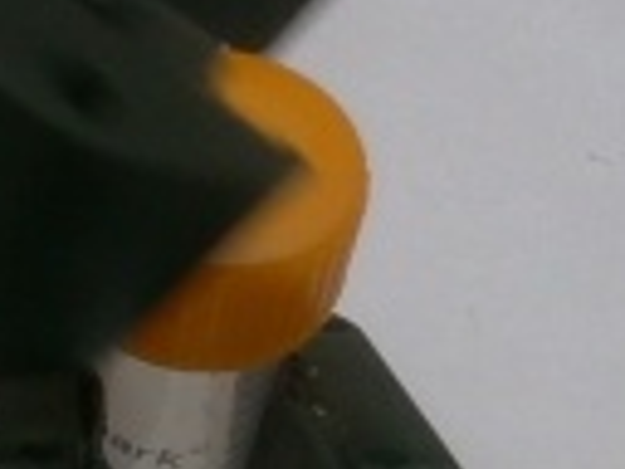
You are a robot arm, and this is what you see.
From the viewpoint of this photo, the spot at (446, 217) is 29.6 centimeters away.
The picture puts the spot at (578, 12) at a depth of 37.0 centimeters.
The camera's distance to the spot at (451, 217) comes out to 29.6 centimeters.
